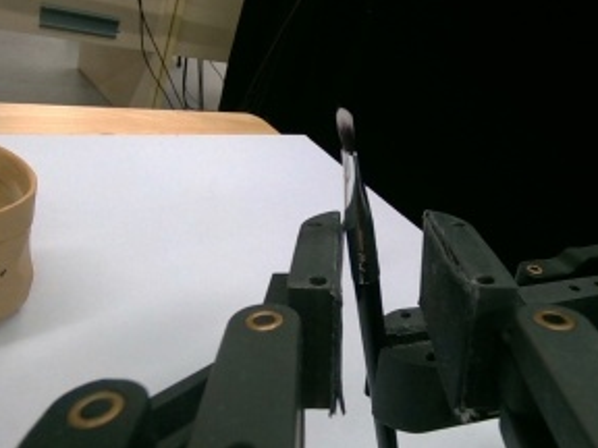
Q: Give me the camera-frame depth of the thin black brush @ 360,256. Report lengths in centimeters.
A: 8.7 cm
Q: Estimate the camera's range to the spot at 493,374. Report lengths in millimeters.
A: 76 mm
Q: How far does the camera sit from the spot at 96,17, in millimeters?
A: 1398 mm
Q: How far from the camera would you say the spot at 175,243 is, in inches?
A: 13.8 in
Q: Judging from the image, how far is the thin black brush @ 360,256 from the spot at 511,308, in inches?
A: 1.1 in
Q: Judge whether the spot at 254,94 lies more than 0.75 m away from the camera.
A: yes
